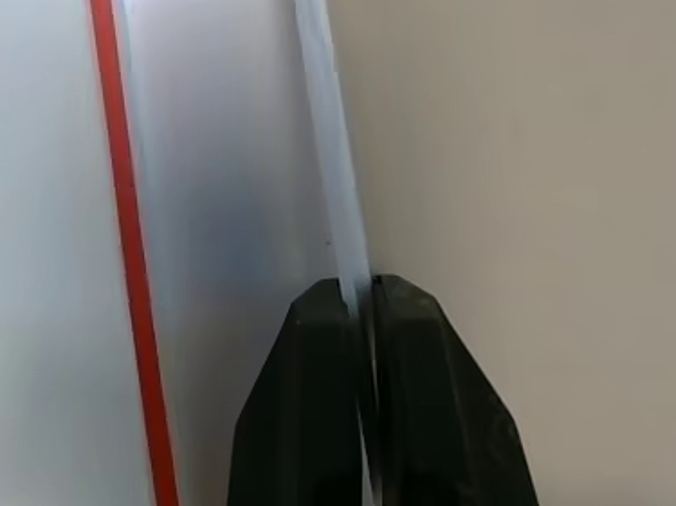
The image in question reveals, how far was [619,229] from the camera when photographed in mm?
123

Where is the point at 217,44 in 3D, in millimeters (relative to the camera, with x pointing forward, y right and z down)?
(130, -22, -38)

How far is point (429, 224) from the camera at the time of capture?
125 millimetres

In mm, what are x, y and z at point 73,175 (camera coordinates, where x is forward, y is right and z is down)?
(128, -48, -14)

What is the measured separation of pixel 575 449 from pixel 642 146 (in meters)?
0.053

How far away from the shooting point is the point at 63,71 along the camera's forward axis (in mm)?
130

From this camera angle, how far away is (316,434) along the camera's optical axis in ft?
0.257

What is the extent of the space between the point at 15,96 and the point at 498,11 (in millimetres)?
89

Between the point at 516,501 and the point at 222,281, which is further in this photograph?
the point at 222,281

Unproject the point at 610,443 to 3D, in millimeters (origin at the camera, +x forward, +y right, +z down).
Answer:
(118, 45, 32)

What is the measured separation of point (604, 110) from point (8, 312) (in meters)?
0.111

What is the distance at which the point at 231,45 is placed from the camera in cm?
13.0

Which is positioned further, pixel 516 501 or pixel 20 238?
pixel 20 238

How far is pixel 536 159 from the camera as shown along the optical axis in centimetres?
12.5

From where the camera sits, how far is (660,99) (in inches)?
4.93

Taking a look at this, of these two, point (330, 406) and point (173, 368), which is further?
point (173, 368)

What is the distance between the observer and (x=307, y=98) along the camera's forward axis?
12.8 centimetres

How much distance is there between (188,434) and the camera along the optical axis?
0.123 m

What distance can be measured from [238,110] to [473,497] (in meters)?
0.082

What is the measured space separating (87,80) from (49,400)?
59mm
